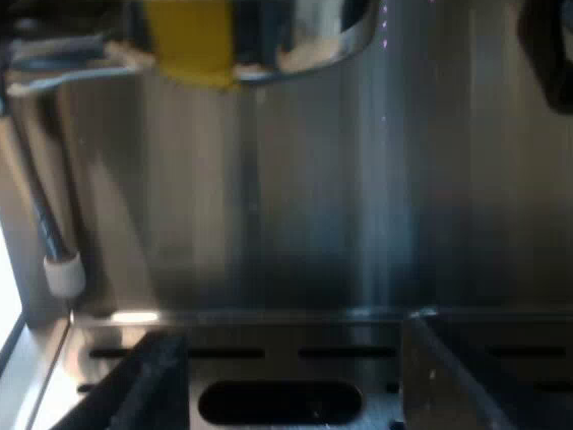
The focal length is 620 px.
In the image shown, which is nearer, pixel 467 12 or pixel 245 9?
pixel 245 9

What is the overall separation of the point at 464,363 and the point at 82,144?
155 mm

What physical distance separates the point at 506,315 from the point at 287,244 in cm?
8.9

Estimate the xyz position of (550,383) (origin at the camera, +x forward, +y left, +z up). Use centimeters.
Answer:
(21.4, -9.0, -5.8)

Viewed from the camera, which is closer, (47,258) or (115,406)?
(115,406)

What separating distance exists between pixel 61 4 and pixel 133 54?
15 mm

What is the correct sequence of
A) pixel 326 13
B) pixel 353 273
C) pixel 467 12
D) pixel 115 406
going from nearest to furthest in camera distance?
pixel 115 406 < pixel 326 13 < pixel 467 12 < pixel 353 273

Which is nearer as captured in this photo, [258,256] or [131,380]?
[131,380]

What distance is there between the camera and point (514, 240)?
224mm

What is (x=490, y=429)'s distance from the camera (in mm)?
78

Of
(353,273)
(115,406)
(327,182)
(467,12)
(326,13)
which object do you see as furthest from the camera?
(353,273)

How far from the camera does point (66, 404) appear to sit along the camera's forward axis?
21.8cm

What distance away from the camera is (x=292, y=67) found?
11.7 cm

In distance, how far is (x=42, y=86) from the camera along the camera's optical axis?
0.415 feet

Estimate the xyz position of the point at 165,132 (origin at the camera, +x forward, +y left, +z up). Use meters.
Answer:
(0.204, 0.040, 0.027)

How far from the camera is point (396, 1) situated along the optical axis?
0.184m

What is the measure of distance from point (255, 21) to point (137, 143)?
4.33 inches

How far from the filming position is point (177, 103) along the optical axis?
0.650 ft

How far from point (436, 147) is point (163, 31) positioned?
0.391ft

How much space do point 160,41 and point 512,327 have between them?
0.584ft

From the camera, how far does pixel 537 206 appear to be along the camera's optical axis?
217mm

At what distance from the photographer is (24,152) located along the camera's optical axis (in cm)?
20.0

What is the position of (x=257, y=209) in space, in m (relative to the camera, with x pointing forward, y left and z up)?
(0.219, 0.010, 0.002)
